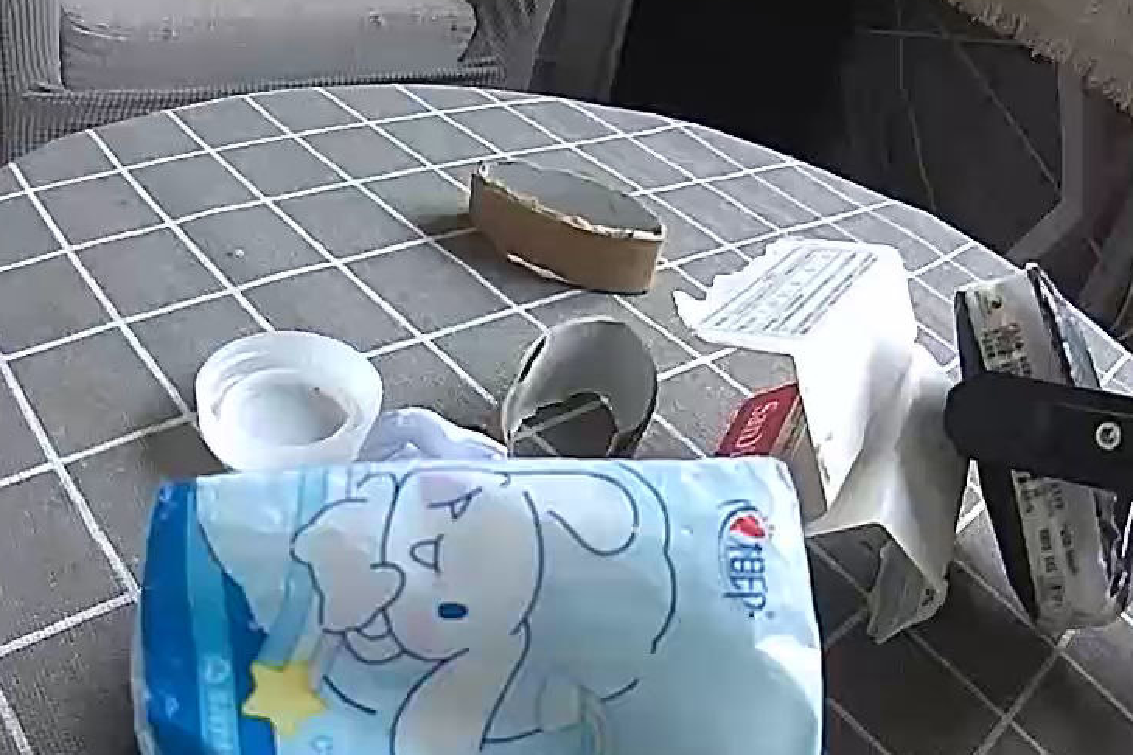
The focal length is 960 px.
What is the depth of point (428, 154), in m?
0.323
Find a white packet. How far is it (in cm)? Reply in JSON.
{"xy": [841, 361], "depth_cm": 16.9}
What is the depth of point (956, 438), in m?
0.179
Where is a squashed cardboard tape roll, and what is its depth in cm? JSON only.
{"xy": [569, 224], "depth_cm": 26.2}
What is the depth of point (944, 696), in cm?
18.1
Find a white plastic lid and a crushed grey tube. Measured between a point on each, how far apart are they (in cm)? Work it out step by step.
White plastic lid: pixel (285, 400), depth ≈ 21.2 cm
Crushed grey tube: pixel (585, 392), depth ≈ 23.4 cm
Offset in the image plane ≈ 7.0 cm
Depth offset = 23.4 - 21.2 = 2.2 cm
Distance = √(offset in the image plane² + depth offset²) = √(7.0² + 2.2²) = 7.3 cm
